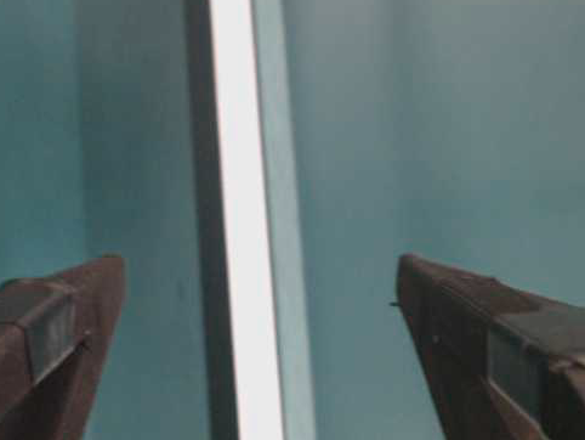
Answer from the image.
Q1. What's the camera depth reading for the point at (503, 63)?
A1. ~364 millimeters

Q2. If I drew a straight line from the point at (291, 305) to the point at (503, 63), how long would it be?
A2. ~150 millimeters

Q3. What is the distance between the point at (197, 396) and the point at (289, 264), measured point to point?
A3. ~70 millimeters

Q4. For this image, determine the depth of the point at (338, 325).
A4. ~340 millimeters

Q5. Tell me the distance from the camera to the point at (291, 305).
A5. ~341 millimeters

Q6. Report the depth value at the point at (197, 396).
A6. ~332 millimeters

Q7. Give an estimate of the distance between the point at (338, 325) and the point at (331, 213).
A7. ~50 millimeters

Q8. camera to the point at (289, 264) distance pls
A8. ~344 millimeters

